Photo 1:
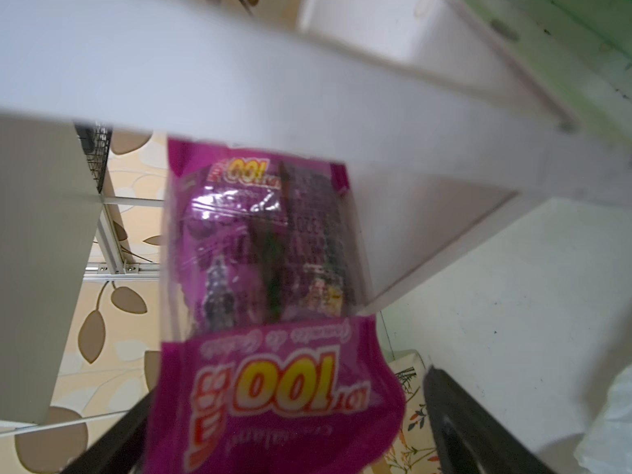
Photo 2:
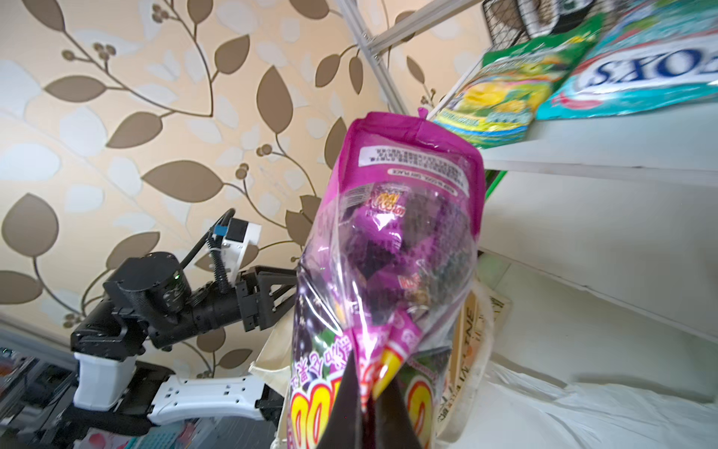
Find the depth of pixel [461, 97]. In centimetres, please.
30.0

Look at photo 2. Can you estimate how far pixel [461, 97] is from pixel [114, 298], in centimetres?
46.4

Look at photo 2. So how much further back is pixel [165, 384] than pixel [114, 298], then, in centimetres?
14.1

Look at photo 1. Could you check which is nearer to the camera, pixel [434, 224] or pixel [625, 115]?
pixel [434, 224]

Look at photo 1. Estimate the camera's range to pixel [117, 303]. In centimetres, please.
68.6

